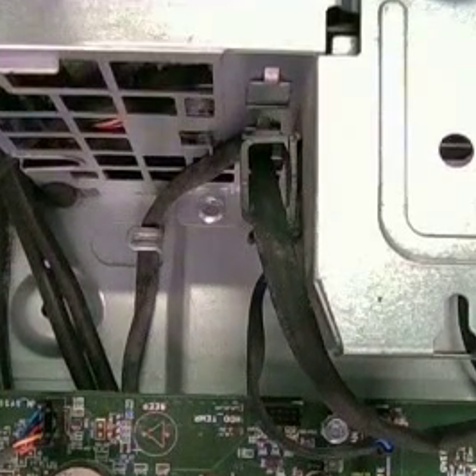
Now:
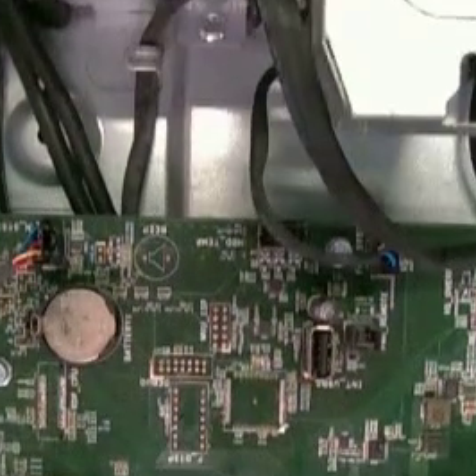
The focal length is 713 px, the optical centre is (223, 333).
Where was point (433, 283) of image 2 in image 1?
[429, 459]
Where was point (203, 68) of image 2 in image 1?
[202, 246]
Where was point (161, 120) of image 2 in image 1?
[162, 294]
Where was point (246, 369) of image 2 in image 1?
out of view
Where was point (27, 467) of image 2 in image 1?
out of view
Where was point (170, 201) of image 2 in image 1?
[170, 371]
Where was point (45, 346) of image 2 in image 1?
out of view
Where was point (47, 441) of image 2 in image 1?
out of view
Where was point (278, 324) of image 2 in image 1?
out of view
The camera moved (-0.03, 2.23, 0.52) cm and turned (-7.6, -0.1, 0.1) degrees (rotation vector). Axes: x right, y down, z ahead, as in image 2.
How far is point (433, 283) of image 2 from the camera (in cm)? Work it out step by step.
Match in image 1: (429, 459)
Lens distortion: small
Without the rotation = (429, 459) rotated by (7.6, 0.1, -0.1) degrees = (428, 363)
Disparity in y = 363 - 283 = 80 px
Pixels from centre = 363 - 333 = 30 px
Depth = (focal length · move down - pixels from centre · move ahead) / disparity = (713 · 2.23 - 30 · 0.52) / 80 = (1589.99 - 15.6) / 80 = 1574.39 / 80 = 19.7 cm
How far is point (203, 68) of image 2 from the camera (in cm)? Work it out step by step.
Match in image 1: (202, 246)
Lens distortion: small
Without the rotation = (202, 246) rotated by (7.6, 0.1, -0.1) degrees = (202, 148)
Disparity in y = 148 - 68 = 80 px
Pixels from centre = 148 - 333 = -185 px
Depth = (focal length · move down - pixels from centre · move ahead) / disparity = (713 · 2.23 - (-185) · 0.52) / 80 = (1589.99 - (-96.2)) / 80 = 1686.19 / 80 = 21.1 cm
